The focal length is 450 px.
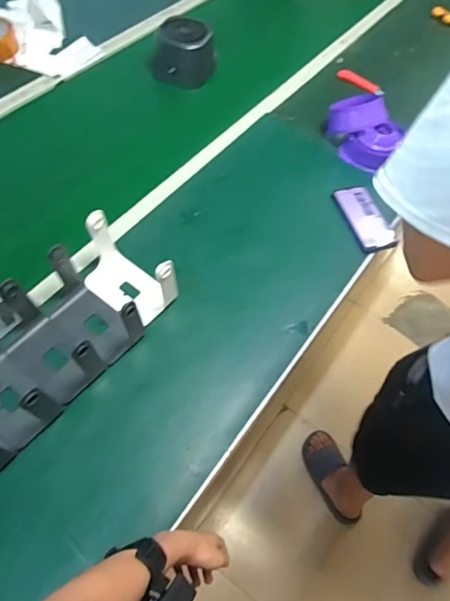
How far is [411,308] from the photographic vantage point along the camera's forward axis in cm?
167.7

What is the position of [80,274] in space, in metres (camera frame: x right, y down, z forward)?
(-0.255, -0.046, 0.797)

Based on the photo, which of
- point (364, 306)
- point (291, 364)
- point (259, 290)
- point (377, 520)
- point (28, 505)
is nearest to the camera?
point (28, 505)

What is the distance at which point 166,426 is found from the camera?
0.682m

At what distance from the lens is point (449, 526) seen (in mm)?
1237

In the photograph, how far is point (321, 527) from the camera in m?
1.366

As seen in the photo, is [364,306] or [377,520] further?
[364,306]

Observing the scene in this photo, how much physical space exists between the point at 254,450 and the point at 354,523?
1.190 feet

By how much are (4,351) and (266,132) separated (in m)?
0.725

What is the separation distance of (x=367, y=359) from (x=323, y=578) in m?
0.687

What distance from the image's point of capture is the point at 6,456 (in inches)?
25.28

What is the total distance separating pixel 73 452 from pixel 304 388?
3.511 feet

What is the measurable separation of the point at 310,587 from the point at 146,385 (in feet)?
3.246

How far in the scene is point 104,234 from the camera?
31.14 inches

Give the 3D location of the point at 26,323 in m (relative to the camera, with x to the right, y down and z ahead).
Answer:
(-0.329, 0.038, 0.749)

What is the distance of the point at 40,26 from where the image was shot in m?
1.195

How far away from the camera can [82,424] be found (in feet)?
2.232

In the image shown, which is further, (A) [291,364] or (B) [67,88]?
(B) [67,88]

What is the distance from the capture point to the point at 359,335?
5.550ft

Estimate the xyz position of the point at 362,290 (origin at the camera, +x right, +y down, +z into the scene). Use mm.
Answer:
(573, -43, 1881)

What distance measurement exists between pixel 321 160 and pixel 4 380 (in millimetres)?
781

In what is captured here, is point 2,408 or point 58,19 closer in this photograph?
point 2,408

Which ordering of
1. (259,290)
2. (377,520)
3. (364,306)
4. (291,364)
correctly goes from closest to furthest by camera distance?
(291,364), (259,290), (377,520), (364,306)
